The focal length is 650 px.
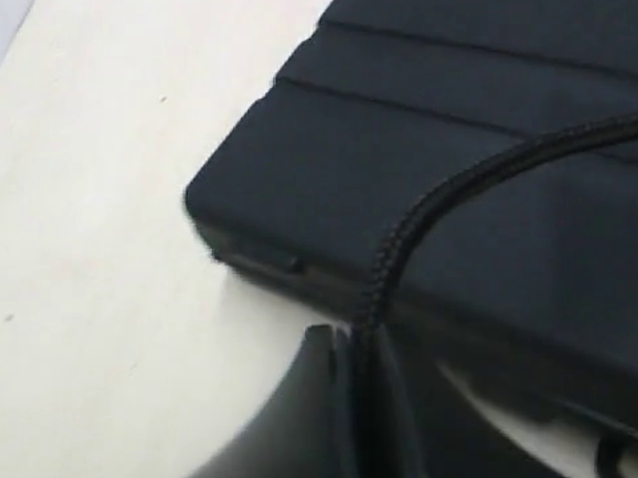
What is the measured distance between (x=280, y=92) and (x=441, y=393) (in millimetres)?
194

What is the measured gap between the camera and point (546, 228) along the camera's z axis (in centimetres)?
19.9

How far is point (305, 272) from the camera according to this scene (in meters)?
0.228

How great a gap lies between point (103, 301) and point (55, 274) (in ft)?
0.109

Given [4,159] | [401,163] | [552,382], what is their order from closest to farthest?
[552,382] → [401,163] → [4,159]

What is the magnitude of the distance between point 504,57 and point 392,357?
172 mm

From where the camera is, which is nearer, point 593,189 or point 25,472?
point 593,189

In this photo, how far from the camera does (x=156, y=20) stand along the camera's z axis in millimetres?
413

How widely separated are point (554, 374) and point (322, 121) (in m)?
0.124

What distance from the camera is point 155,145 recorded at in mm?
351

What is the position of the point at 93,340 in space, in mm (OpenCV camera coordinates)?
(-97, 44, 294)

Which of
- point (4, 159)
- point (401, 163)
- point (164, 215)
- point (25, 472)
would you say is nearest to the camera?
point (401, 163)

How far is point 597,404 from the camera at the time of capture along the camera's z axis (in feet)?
0.617

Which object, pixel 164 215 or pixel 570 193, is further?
pixel 164 215

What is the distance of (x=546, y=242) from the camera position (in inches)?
7.71

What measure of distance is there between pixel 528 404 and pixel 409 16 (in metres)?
0.160

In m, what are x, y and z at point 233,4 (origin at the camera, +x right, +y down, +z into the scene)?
(-0.052, -0.143, 0.403)

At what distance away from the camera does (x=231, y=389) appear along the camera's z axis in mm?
263

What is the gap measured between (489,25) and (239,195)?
0.389 feet

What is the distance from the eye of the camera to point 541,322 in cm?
18.3

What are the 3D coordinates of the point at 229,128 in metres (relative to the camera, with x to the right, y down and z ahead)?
(-0.046, -0.058, 0.344)

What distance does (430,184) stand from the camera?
0.720 ft

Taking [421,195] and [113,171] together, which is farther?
[113,171]
